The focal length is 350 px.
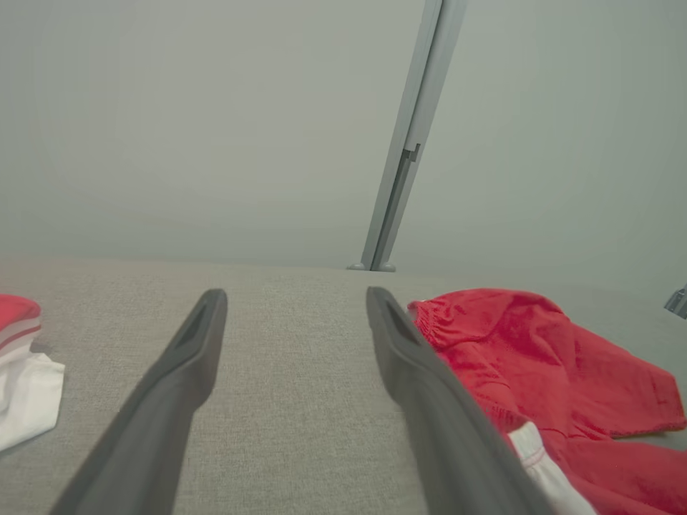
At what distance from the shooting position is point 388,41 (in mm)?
599

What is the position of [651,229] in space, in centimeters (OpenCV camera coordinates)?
(76.3, -7.0, 93.3)

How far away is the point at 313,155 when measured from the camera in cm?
63.8

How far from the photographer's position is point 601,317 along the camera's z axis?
50.6cm

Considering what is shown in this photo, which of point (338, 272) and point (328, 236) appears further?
point (328, 236)

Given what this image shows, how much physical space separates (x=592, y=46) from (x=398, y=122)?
390 millimetres

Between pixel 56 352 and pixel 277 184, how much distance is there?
0.473m

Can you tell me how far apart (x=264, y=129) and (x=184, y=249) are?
0.865 feet

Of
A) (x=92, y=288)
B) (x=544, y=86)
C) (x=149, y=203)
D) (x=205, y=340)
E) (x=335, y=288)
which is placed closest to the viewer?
(x=205, y=340)

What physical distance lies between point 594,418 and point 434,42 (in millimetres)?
615

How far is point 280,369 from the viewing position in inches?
10.08

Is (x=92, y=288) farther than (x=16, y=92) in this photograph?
No

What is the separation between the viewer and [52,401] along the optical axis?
0.180m

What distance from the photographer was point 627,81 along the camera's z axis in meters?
0.742

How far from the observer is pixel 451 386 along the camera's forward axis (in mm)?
72

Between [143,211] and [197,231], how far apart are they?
98mm

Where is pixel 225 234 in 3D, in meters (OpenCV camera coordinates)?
(-0.223, -0.044, 0.645)

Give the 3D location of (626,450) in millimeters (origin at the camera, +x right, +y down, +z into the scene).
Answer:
(179, 123, 228)

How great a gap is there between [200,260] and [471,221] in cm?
57.8

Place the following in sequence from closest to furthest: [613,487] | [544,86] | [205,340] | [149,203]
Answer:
1. [205,340]
2. [613,487]
3. [149,203]
4. [544,86]

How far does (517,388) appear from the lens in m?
0.272

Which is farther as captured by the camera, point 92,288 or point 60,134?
point 60,134

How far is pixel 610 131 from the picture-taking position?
0.785 m
